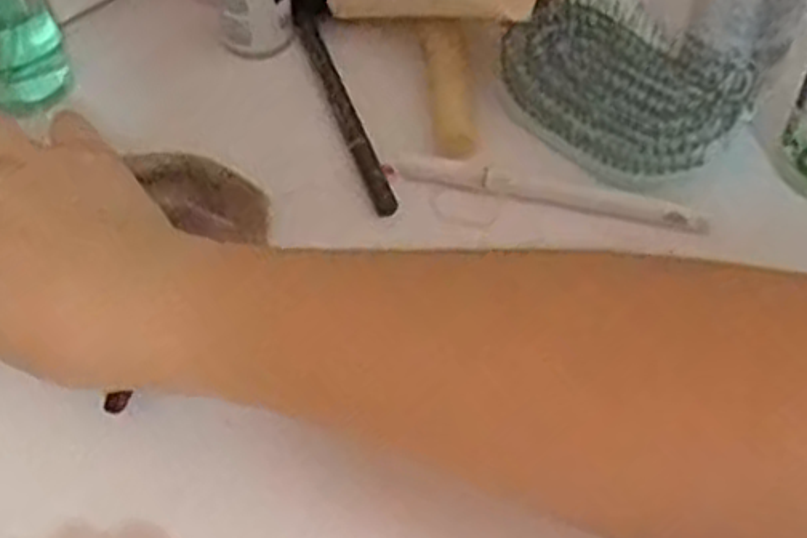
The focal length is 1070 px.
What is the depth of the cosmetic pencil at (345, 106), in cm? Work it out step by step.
Edges: (301, 15), (391, 216)
True span across the view ~ 9.4 cm
Span in pixels = sqrt((391 - 301)**2 + (216 - 15)**2) = 220 px
Distance from the camera = focal length * true span / span in pixels = 1070 * 9.4 / 220 = 45.7 cm
